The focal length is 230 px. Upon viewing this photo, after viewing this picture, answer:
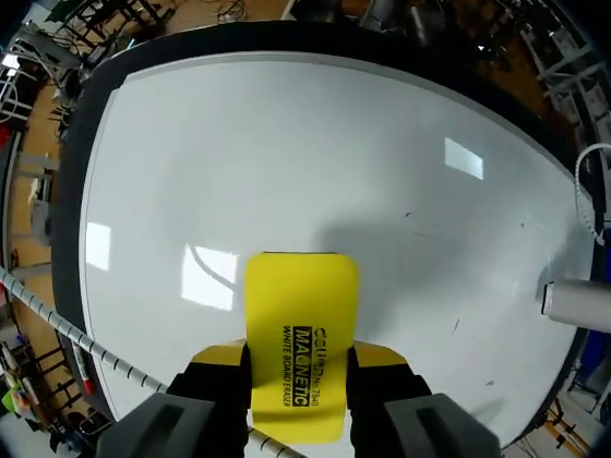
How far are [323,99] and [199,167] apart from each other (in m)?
0.13

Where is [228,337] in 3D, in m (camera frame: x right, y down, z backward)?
(-0.070, 0.098, -0.184)

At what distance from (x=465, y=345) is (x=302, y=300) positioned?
8.52 inches

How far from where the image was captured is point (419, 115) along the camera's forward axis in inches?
7.07

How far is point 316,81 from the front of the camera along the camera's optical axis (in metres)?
0.18

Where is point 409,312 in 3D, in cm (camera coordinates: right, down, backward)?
(9.4, 7.3, -18.0)

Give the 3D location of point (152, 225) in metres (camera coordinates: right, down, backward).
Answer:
(-0.147, -0.006, -0.186)

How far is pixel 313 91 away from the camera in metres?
0.18

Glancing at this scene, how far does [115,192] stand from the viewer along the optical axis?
187 millimetres

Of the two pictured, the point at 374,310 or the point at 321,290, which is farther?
the point at 374,310

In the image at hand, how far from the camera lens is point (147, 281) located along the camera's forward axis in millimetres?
186

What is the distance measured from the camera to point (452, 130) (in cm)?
17.8

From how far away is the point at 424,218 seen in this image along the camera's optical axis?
180mm

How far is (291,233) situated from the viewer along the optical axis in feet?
0.60

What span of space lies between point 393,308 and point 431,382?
11.3 cm

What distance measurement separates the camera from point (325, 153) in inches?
7.16

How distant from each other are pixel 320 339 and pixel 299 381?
0.02 meters

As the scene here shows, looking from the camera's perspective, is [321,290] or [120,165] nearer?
[321,290]

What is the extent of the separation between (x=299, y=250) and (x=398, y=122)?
0.474 ft

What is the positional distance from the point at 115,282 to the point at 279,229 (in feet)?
0.66

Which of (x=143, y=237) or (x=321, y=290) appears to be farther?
(x=143, y=237)
